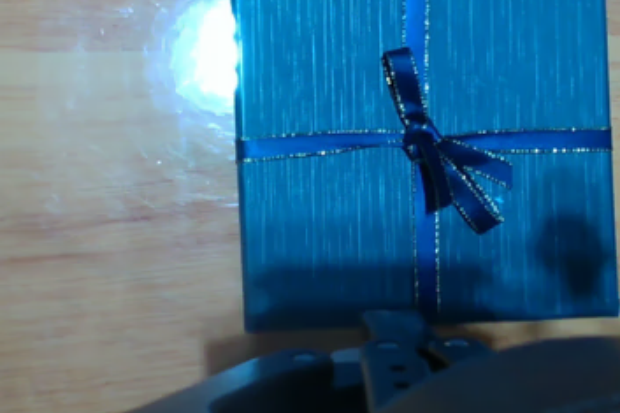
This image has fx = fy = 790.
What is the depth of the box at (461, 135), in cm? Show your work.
Actual span ≈ 14.8 cm
Edge pixels: (237, 145), (609, 129)
Span in the image = √((609 − 237)² + (145 − 129)²) = 372 px
Depth = focal length × actual span ÷ span in the image = 790 × 14.8 ÷ 372 = 31.4 cm
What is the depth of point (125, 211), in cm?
39.2
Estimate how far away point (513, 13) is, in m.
0.32
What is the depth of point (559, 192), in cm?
31.7
